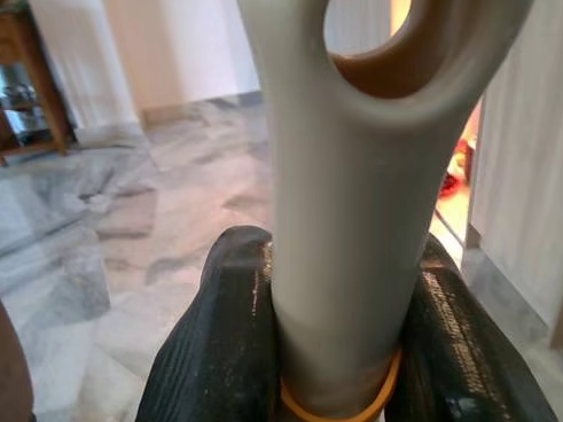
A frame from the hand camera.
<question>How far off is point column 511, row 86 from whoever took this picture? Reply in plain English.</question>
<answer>I'd estimate 103.0 cm.</answer>
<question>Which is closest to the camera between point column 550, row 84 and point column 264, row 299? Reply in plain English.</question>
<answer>Point column 264, row 299 is nearer the lens.</answer>
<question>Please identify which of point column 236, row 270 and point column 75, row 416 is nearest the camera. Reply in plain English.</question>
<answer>Point column 236, row 270 is closest.</answer>
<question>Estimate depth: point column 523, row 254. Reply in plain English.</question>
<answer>Approximately 109.0 cm.</answer>
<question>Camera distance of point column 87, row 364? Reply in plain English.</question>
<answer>About 117.9 cm from the camera.</answer>
